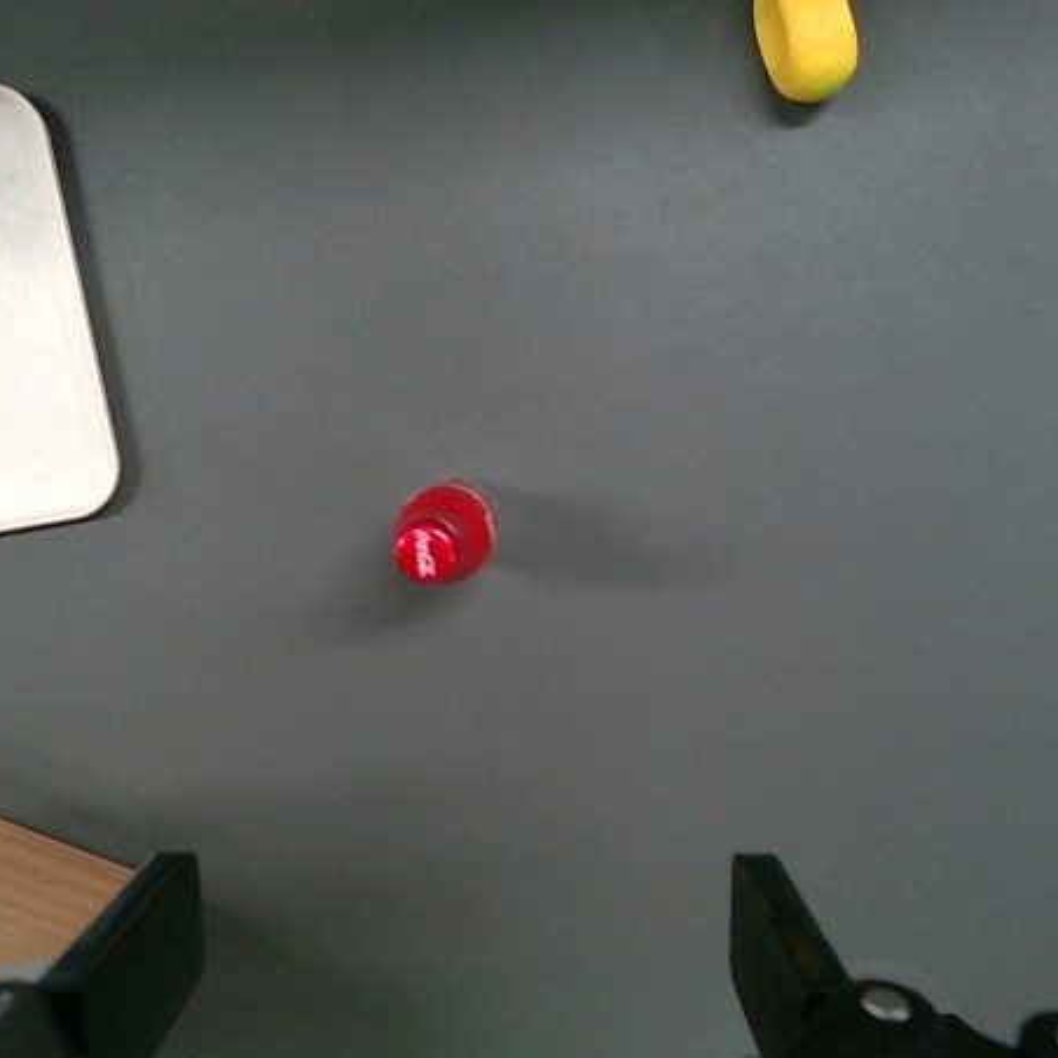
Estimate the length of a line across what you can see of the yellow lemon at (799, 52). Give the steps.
Real size: about 5.3 cm
Opposite edges: (759, 52), (857, 52)
Size in the image = 857 - 759 = 98 px
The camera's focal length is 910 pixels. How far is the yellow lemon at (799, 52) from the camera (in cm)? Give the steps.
Depth = focal length * real size / size in the image = 910 * 5.3 / 98 = 49.2 cm
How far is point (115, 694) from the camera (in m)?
0.60
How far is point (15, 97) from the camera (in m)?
0.56
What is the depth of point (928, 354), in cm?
56.3
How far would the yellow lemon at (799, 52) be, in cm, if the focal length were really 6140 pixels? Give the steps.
Depth = focal length * real size / size in the image = 6140 * 5.3 / 98 = 332.1 cm
